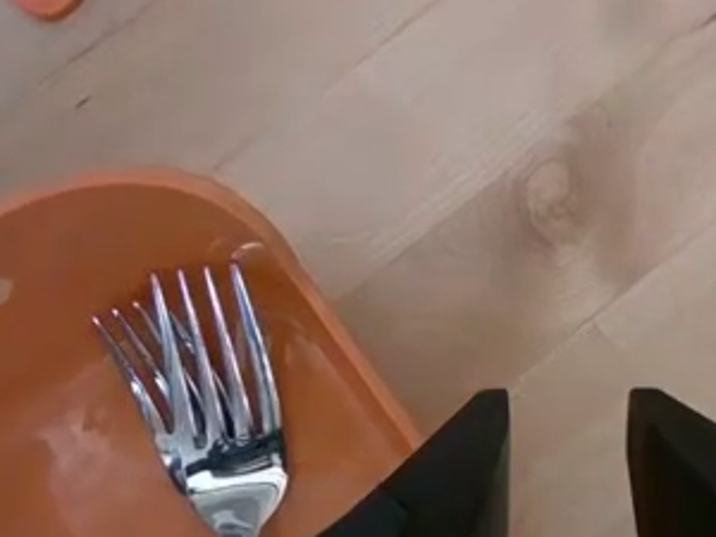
What's the distance to the surface at (194, 385) from the camera position, in centimeters? -> Roughly 20.6 cm from the viewpoint.
What's the distance to the surface at (247, 70) from the camera position, in centimeters? -> Roughly 21.9 cm from the viewpoint.
What's the distance to the surface at (182, 8) from the camera position, in centimeters? -> Roughly 22.1 cm from the viewpoint.
What's the distance to the surface at (497, 318) from the camera position, in centimeters? -> Roughly 20.9 cm from the viewpoint.
What's the distance to the surface at (263, 497) from the camera position, in centimeters? -> Roughly 20.6 cm from the viewpoint.
